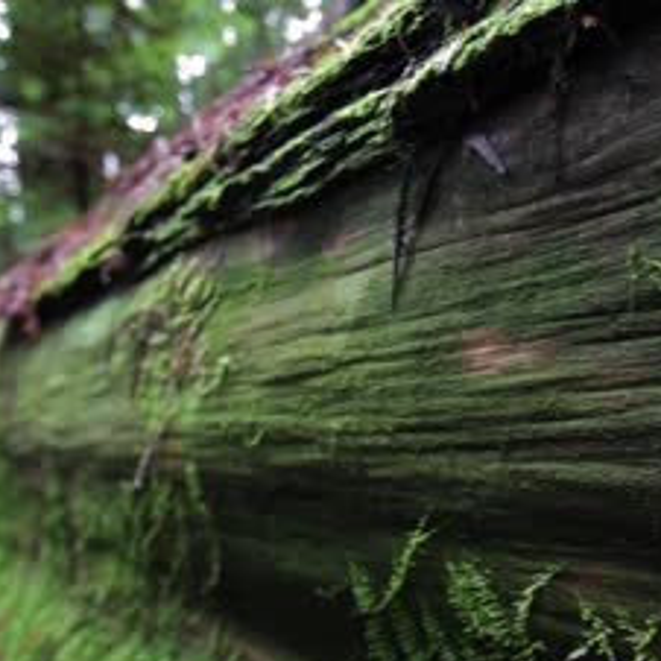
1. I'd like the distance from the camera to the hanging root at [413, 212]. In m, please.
1.003 meters.
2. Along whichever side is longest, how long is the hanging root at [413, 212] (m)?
0.200 meters.
